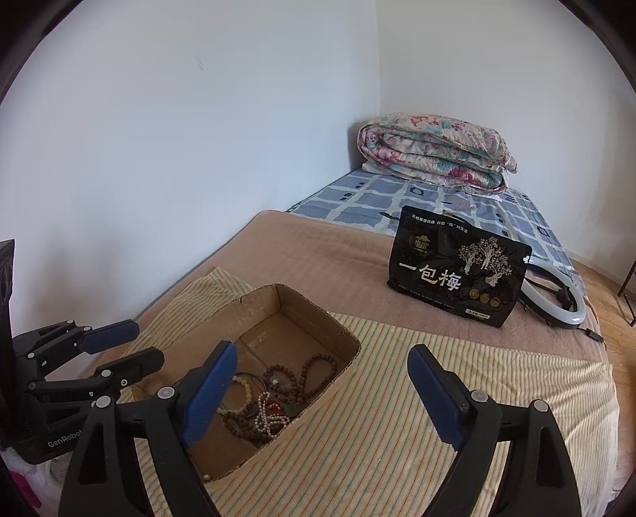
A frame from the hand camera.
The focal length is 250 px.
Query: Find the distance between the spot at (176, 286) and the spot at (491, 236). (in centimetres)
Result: 58.6 cm.
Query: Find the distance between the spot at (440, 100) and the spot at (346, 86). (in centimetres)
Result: 66.1 cm.
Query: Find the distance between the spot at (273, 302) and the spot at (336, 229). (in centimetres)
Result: 30.2 cm.
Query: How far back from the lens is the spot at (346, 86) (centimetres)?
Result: 83.8 cm.
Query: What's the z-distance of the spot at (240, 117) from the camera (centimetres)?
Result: 47.8 cm.
